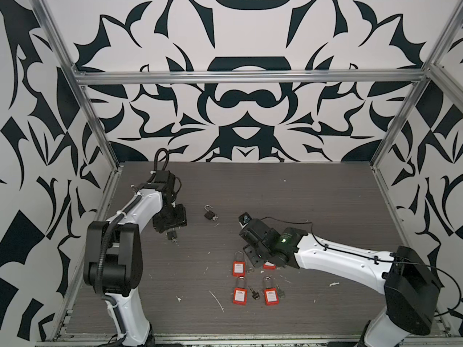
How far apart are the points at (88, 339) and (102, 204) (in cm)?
53.7
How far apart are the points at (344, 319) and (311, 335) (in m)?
0.11
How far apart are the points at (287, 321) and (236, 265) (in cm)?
22.5
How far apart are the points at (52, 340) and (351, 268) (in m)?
0.89
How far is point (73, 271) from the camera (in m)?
0.97
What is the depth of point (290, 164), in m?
1.27
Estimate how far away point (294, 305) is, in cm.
85.6
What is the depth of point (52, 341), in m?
0.83
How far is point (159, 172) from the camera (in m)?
0.82
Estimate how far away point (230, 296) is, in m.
0.87
